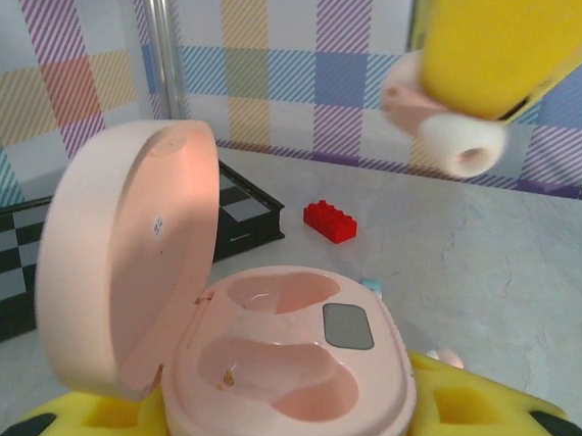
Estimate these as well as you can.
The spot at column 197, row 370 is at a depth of 6.1 cm.
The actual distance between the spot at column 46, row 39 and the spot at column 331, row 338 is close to 64.9 cm.
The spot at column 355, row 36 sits 64.1 cm from the camera.
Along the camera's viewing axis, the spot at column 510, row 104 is 6.2 cm out.
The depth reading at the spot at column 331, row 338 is 6.9 cm.
